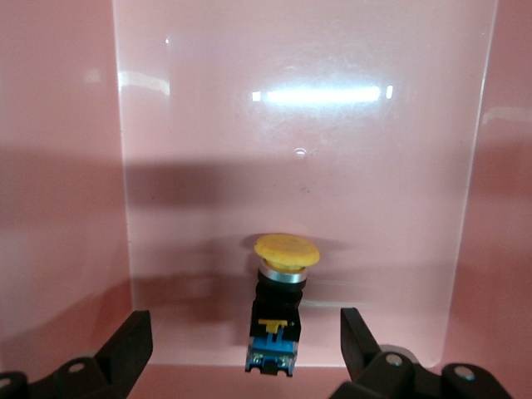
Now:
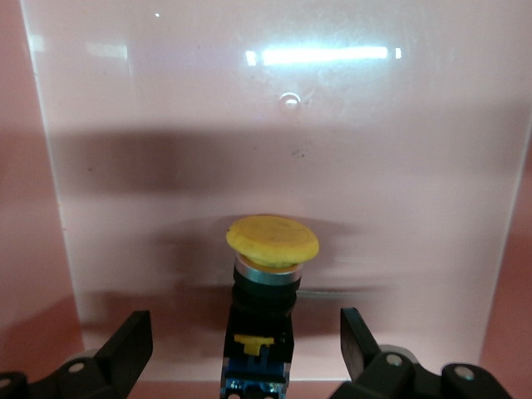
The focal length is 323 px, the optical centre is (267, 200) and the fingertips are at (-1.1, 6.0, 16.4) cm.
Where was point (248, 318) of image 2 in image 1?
[268, 308]
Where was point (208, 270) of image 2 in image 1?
[236, 274]
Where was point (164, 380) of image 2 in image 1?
[193, 363]
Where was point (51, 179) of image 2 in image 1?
[123, 200]
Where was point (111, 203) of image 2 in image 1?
[166, 219]
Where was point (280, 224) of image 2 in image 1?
[292, 240]
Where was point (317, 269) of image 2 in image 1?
[318, 275]
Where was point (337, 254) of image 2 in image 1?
[333, 264]
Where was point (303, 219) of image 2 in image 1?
[308, 237]
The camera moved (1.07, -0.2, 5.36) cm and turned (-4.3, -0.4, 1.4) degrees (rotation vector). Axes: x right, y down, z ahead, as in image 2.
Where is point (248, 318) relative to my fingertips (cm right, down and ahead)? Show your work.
In image 1: (268, 308)
Lens distortion: small
Corrected for the turn = (268, 308) rotated by (4.3, 0.4, -1.4) degrees = (272, 282)
Disparity in y = 282 - 318 = -36 px
Pixels from centre = 282 - 200 = 82 px
Depth = (focal length * move down - pixels from centre * move ahead) / disparity = (323 * (-0.2) - 82 * 5.36) / (-36) = (-64.6 - 439.52) / (-36) = -504.12 / (-36) = 14.0 cm
Right of the camera = (x - centre x) * depth / focal length = (248 - 267) * 14.0 / 323 = -0.8 cm
Down from the camera = (y - centre y) * depth / focal length = (318 - 200) * 14.0 / 323 = 5.1 cm
From the fingertips = (right, down, depth) - fingertips = (-0.8, 5.1, 14.0) - (-1.1, 6.0, 16.4) = (0.3, -0.9, -2.4) cm
If I closed now, would that point be between the fingertips? maybe
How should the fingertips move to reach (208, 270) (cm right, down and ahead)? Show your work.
In image 1: (236, 274)
Lens distortion: small
Corrected for the turn = (236, 274) rotated by (4.3, 0.4, -1.4) degrees = (240, 250)
Disparity in x = 240 - 208 = 32 px
Pixels from centre = 240 - 267 = -27 px
Depth = (focal length * move right - pixels from centre * move ahead) / disparity = (323 * 1.07 - (-27) * 5.36) / 32 = (345.61 - (-144.72)) / 32 = 490.33 / 32 = 15.3 cm
Right of the camera = (x - centre x) * depth / focal length = (208 - 267) * 15.3 / 323 = -2.8 cm
Down from the camera = (y - centre y) * depth / focal length = (270 - 200) * 15.3 / 323 = 3.3 cm
From the fingertips = (right, down, depth) - fingertips = (-2.8, 3.3, 15.3) - (-1.1, 6.0, 16.4) = (-1.7, -2.7, -1.1) cm
If I closed now, would that point be between the fingertips? no
